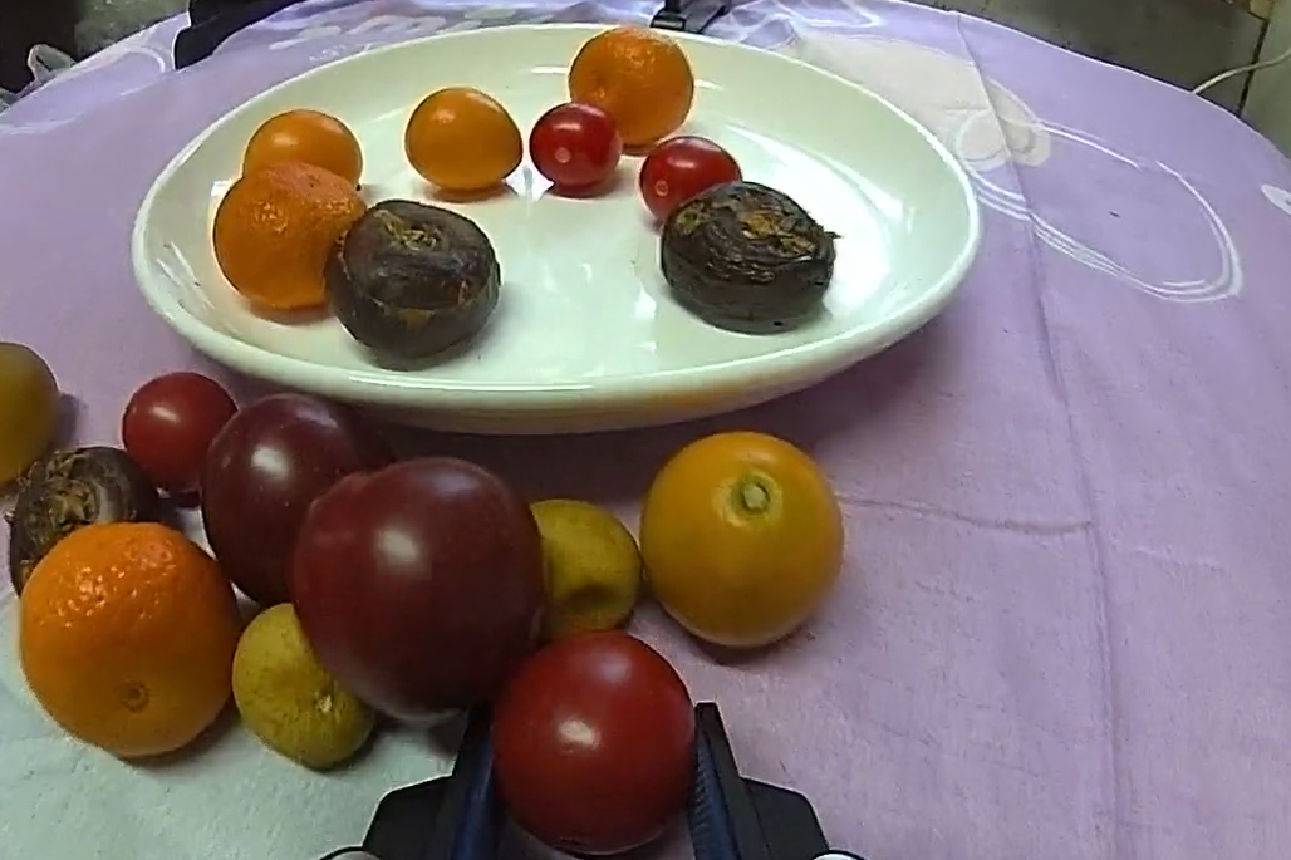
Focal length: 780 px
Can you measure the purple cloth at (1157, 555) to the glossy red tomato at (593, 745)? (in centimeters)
14.8
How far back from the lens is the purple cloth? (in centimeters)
15.2
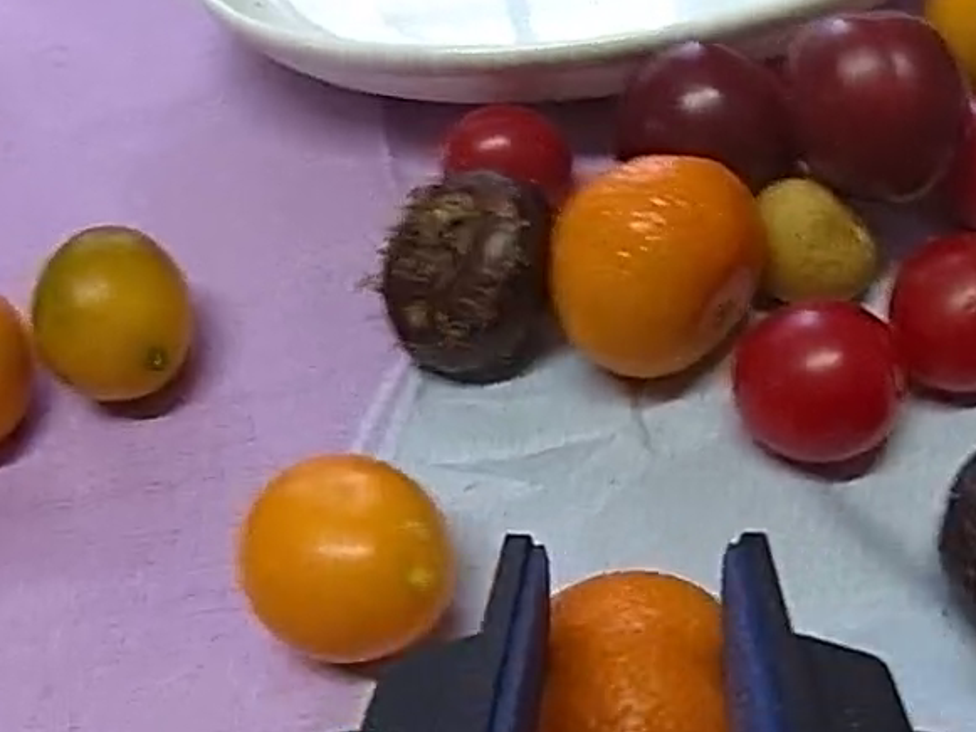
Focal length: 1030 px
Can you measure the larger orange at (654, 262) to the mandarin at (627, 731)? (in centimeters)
8.9
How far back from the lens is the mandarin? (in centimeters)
11.8
